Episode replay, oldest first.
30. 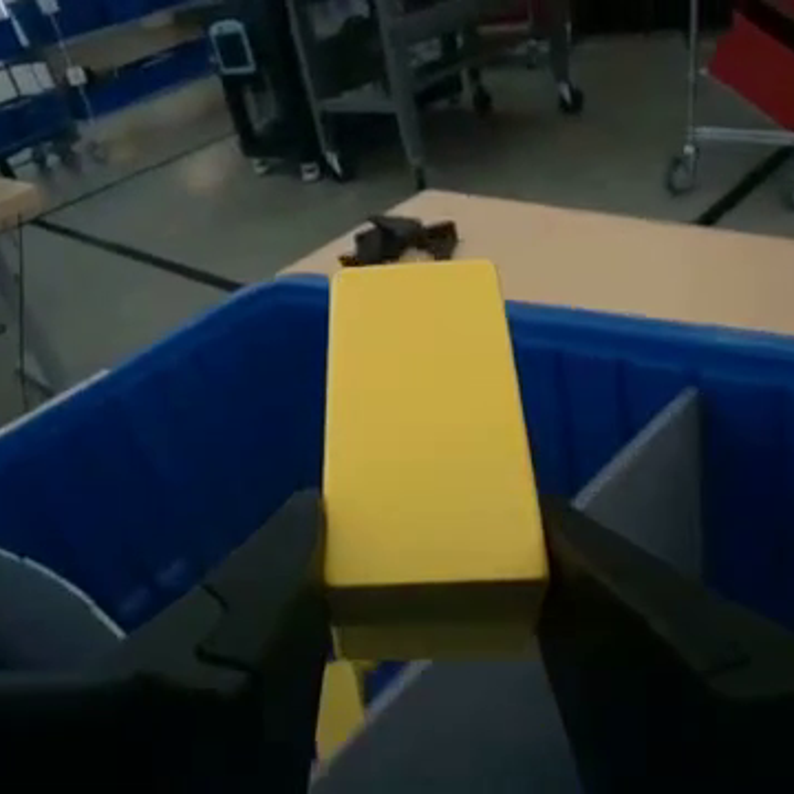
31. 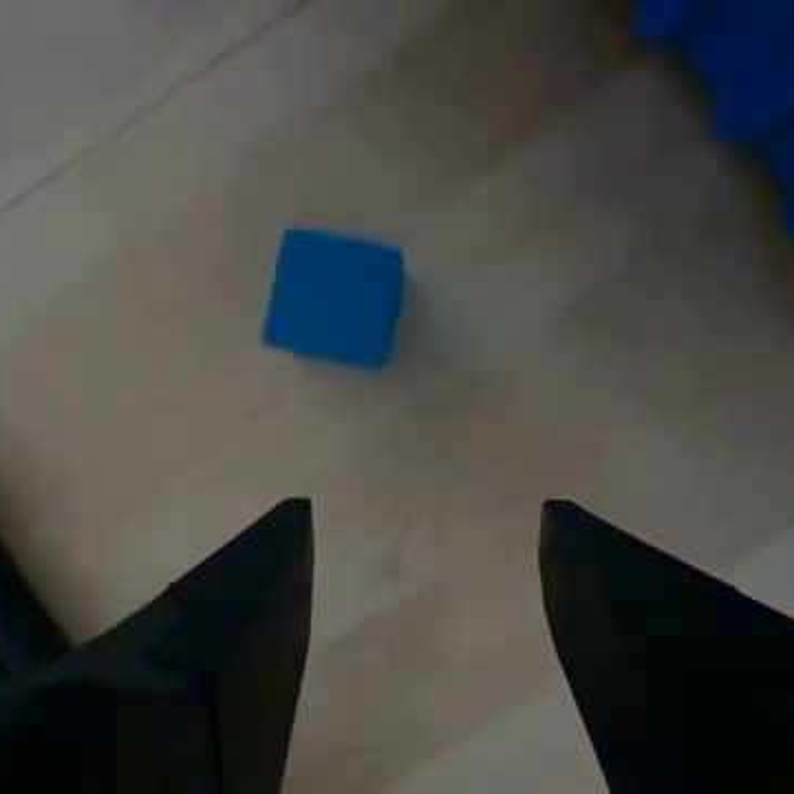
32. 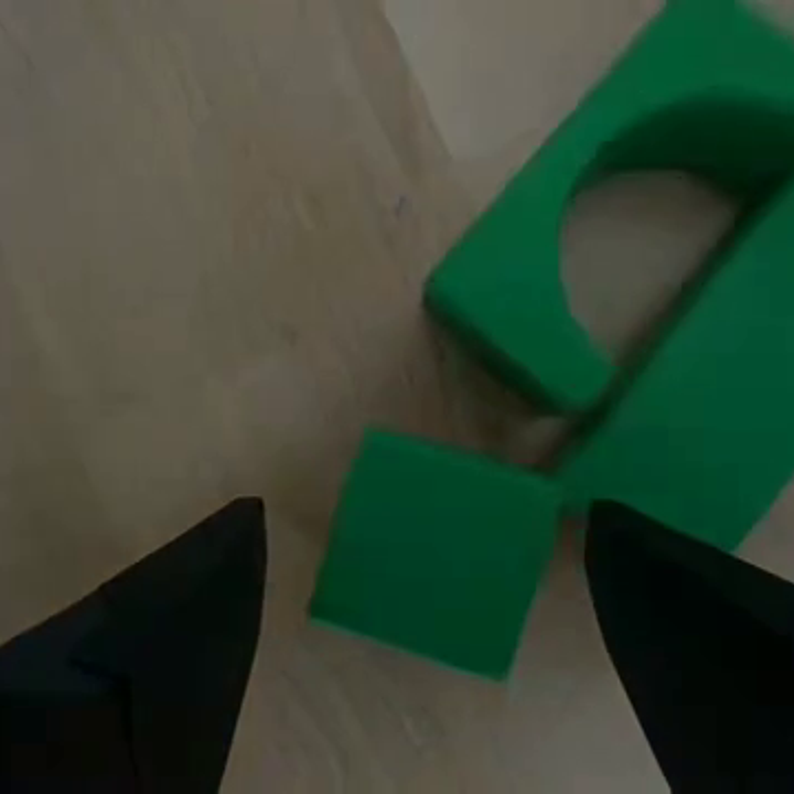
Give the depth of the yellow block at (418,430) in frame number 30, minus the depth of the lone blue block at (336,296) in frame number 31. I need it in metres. -0.060 m.
